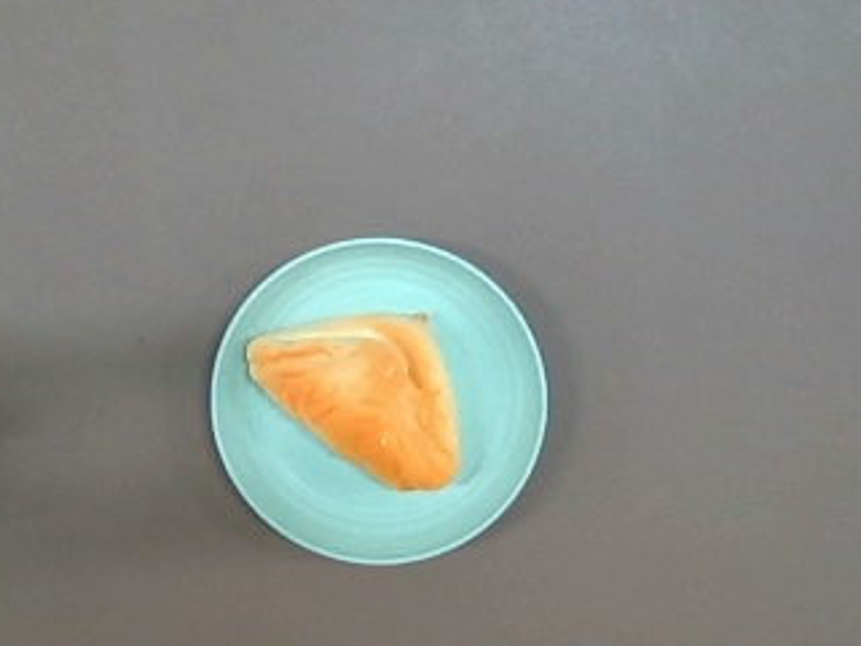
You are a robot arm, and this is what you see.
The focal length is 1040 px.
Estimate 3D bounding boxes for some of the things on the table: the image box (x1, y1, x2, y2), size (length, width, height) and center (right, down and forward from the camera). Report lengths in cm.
1. light green plate: [212, 239, 547, 566]; [19.8, 19.5, 1.6]; [-3.2, 4.9, 63.1] cm

